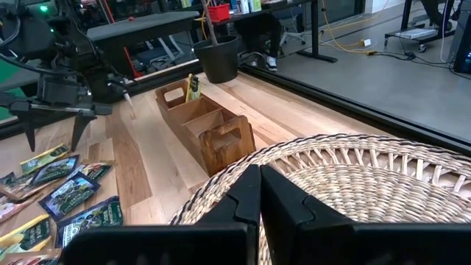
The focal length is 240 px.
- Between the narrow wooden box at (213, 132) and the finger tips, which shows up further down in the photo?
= the finger tips
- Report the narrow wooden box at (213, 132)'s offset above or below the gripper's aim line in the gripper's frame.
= down: 5.4 centimetres
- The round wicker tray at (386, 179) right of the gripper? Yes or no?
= yes
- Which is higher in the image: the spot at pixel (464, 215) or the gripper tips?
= the gripper tips
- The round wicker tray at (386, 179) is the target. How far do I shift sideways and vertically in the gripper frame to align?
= right: 15.0 centimetres / down: 8.4 centimetres
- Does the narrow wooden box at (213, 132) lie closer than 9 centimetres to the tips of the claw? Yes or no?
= no
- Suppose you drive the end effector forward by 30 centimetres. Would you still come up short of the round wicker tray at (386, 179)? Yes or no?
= no
